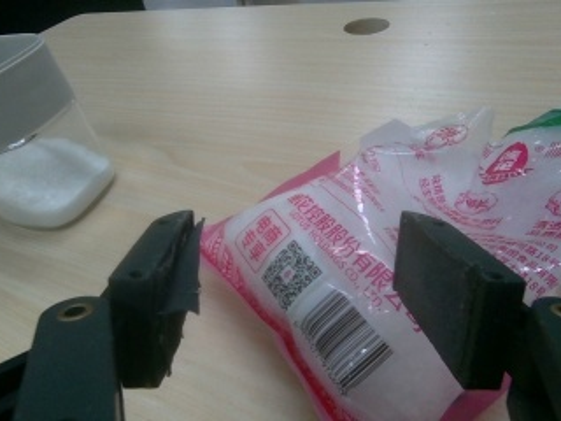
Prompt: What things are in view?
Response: Printed plastic bag, clear container, table, gripper fingers

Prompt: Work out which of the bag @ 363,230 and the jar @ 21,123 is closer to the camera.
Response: It's the bag.

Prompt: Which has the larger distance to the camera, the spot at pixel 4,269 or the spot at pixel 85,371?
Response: Looks like the spot at pixel 4,269.

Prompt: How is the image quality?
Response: Slightly soft and grainy

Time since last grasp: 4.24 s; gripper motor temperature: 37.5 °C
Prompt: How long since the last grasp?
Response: The last grasp was 4.24 s ago.

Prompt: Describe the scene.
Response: Two dark gripper fingers reach over a light wood-grain table. Between them is a plastic bag with pink printing, a barcode and a QR code. A clear container holding something white stands at the left.

